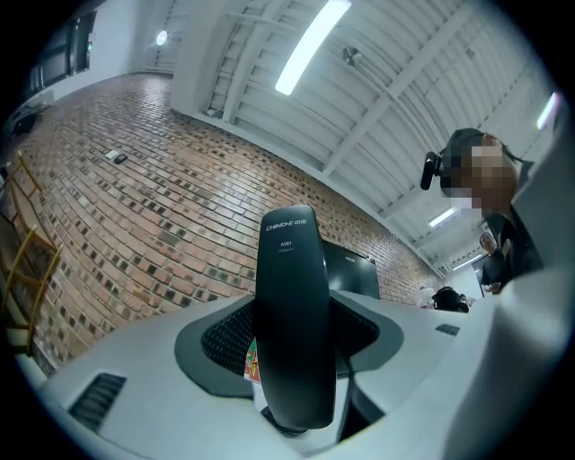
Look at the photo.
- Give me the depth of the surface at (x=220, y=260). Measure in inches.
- About 25.7 in from the camera.
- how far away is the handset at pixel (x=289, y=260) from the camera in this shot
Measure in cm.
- It's about 10.7 cm away.
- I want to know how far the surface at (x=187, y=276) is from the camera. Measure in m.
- Depth: 0.535 m.
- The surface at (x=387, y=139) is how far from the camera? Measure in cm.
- 134.7 cm.
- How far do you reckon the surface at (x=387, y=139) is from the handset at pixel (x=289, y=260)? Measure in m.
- Close to 2.139 m.
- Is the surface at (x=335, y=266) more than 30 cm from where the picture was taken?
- yes
